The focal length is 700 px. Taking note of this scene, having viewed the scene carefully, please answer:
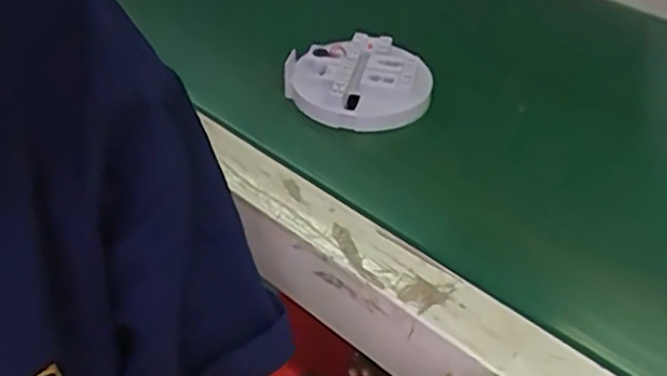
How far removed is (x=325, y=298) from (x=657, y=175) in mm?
595

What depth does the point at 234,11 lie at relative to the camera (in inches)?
24.74

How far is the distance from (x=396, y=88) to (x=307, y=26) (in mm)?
132

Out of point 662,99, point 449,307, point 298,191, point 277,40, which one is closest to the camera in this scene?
point 449,307

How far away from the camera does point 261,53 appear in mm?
618

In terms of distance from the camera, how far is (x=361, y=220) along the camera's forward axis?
1.314 feet

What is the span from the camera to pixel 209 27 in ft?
2.149

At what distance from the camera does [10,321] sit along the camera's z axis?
0.223 meters

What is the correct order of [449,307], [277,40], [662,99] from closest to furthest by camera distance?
[449,307] → [277,40] → [662,99]

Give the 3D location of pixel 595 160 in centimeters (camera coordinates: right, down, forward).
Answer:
(36.6, -3.8, 97.9)

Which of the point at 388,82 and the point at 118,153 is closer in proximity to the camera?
the point at 118,153

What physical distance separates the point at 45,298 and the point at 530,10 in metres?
0.565

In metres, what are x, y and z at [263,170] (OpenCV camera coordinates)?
(-0.043, -0.011, 0.435)

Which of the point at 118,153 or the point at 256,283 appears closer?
the point at 118,153

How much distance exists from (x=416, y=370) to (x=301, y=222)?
105 mm

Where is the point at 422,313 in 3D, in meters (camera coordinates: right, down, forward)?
(0.045, 0.063, 0.351)

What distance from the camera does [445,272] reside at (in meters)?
0.370

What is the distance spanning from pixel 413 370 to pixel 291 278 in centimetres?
9.2

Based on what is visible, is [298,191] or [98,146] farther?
[298,191]

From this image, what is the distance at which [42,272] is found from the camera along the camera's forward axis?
0.744 feet

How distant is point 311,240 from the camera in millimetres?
394

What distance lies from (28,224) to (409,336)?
205 millimetres

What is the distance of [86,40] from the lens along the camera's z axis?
22.7 cm
